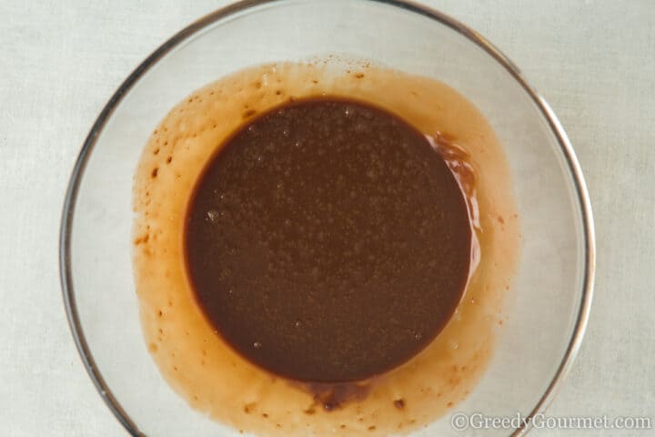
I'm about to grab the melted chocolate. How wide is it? I'd say 12.3 centimetres.
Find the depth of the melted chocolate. I'd estimate 42.6 centimetres.
